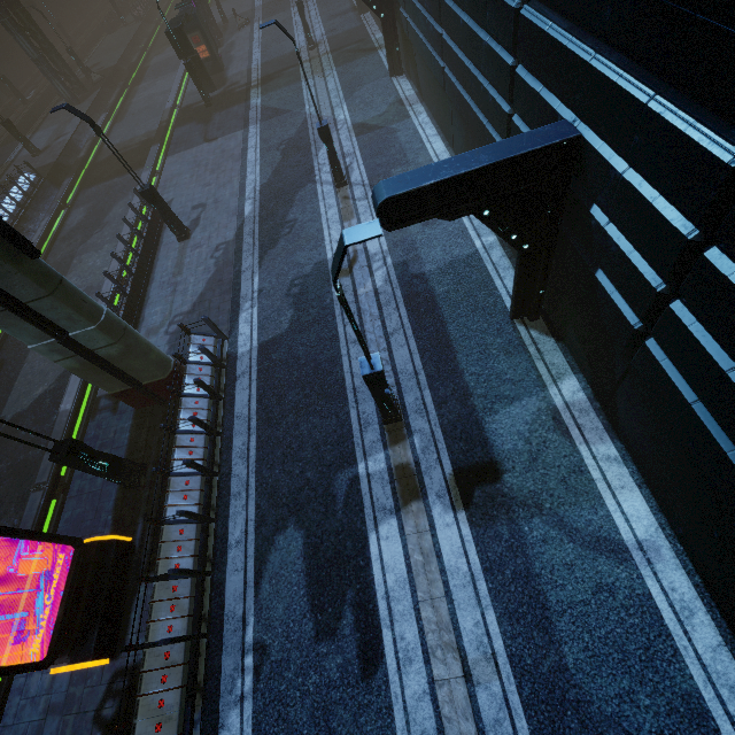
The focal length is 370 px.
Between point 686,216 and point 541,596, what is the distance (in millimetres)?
6767

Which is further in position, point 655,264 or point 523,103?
point 523,103

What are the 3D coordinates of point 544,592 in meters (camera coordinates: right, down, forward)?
(3.40, 4.31, 7.05)

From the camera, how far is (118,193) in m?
23.7

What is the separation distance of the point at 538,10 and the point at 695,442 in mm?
7848

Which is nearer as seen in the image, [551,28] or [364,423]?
[551,28]

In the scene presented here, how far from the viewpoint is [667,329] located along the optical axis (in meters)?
5.39

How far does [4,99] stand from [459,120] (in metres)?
55.8

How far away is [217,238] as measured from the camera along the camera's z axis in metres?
16.2

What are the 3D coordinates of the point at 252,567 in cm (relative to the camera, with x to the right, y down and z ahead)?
(-270, 469, 859)

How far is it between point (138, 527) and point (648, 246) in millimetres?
12702

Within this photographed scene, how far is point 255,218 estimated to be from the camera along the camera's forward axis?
16.3 meters

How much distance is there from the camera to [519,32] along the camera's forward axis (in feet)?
23.6

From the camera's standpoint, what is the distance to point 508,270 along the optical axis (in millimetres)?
11312

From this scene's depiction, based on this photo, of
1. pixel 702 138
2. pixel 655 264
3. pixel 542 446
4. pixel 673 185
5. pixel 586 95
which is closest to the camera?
pixel 702 138

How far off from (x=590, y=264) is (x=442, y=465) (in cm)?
525

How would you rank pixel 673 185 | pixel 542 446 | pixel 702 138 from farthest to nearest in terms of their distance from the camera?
pixel 542 446 > pixel 673 185 > pixel 702 138

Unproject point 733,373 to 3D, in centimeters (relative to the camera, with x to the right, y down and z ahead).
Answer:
(451, 8, 453)

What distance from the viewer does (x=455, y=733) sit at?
6.34m

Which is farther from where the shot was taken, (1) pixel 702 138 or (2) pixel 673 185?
(2) pixel 673 185

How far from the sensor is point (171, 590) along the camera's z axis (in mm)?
8227

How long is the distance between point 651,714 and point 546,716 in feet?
5.30

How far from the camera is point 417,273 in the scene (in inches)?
479
